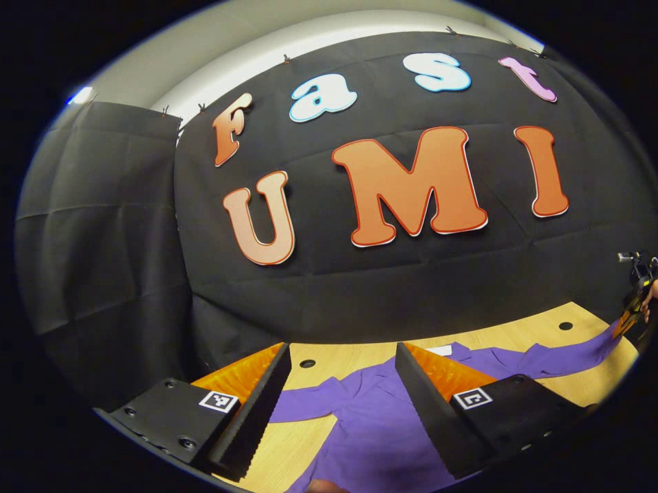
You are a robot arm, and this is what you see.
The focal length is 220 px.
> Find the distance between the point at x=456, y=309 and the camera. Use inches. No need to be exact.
It's roughly 23 inches from the lens.
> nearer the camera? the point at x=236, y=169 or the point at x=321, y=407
Should be the point at x=321, y=407.
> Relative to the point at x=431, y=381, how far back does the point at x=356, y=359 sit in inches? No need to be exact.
Around 21 inches deeper.
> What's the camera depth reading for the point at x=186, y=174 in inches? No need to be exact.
It's 35 inches away.
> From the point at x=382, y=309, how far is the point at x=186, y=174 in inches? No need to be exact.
Just about 44 inches.
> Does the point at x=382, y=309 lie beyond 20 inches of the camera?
Yes.
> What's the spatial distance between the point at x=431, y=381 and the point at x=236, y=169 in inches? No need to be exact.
My estimate is 35 inches.
